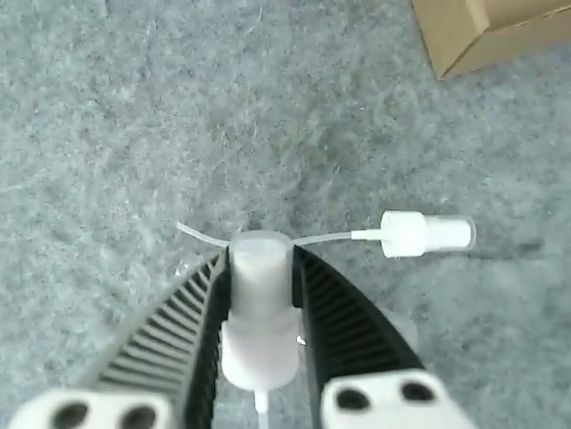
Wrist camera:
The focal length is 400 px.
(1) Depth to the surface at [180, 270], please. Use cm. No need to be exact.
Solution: 20
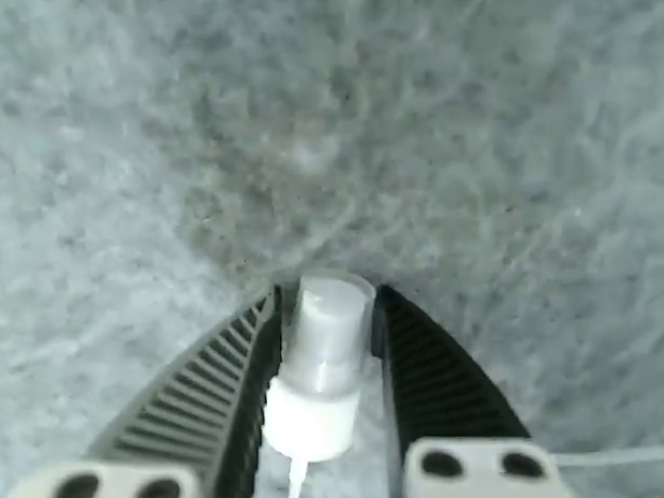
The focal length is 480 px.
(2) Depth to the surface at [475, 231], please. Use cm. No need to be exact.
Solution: 11
